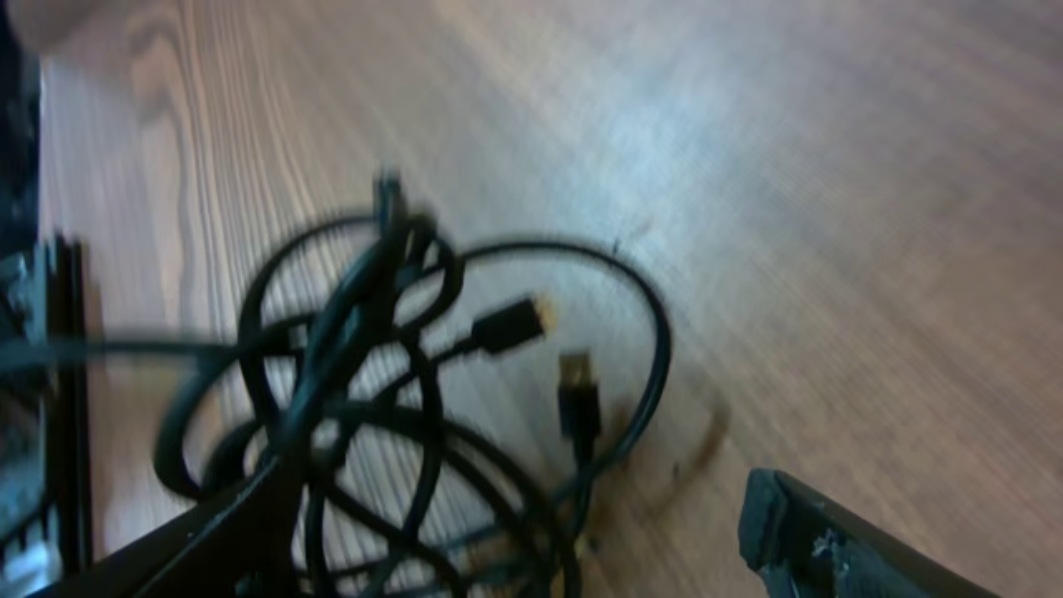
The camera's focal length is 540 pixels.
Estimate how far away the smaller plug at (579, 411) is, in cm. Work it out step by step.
Actual size ≈ 4.2 cm
Opposite edges: (574, 354), (584, 463)
Size in the image = √((584 − 574)² + (463 − 354)²) = 109 px
Depth = focal length × actual size / size in the image = 540 × 4.2 / 109 = 20.8 cm
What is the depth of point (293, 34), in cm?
42.3
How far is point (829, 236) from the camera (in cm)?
20.2
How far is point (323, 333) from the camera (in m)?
0.118
